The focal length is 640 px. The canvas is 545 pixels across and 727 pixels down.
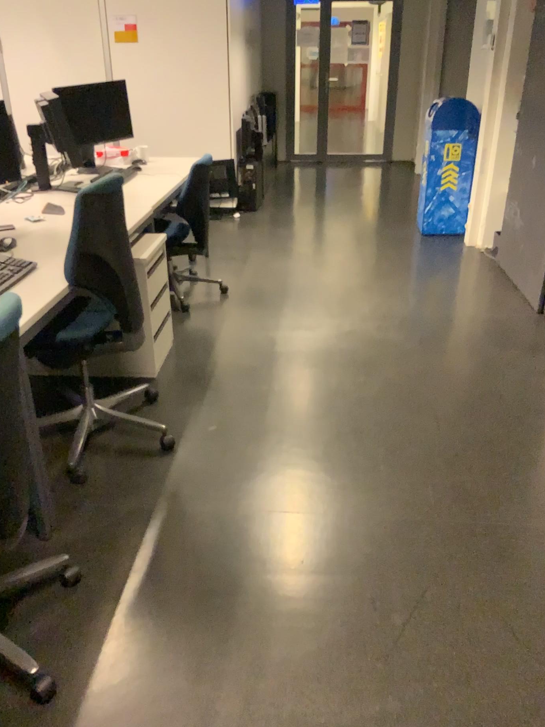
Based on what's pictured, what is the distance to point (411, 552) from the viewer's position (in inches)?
80.6

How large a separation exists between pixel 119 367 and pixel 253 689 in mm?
1779

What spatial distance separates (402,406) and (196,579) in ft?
4.36

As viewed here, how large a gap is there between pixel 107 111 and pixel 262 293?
155 centimetres

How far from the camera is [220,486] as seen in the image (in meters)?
2.36

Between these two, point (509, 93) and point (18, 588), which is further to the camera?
point (509, 93)

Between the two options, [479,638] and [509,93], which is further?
[509,93]

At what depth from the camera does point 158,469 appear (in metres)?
2.47

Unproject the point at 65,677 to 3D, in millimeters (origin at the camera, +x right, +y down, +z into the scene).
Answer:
(-532, 808, 1645)

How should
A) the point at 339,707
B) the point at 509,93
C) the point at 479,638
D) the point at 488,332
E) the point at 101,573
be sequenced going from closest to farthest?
the point at 339,707
the point at 479,638
the point at 101,573
the point at 488,332
the point at 509,93

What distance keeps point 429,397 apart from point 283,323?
112cm

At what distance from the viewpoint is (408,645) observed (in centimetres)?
173

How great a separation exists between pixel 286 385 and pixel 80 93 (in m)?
2.32

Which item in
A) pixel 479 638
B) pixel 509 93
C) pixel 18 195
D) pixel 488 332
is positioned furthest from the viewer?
pixel 509 93

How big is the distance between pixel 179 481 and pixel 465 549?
104cm

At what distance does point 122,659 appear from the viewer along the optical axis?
66.5 inches

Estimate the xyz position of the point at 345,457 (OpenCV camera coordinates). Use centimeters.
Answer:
(29, 37, 253)

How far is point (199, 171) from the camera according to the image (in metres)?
3.92

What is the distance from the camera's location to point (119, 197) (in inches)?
87.5

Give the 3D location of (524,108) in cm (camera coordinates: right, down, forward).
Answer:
(164, -165, 414)

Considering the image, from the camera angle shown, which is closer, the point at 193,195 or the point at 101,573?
the point at 101,573

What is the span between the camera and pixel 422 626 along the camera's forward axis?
1.78 metres

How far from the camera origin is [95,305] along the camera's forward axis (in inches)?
91.7
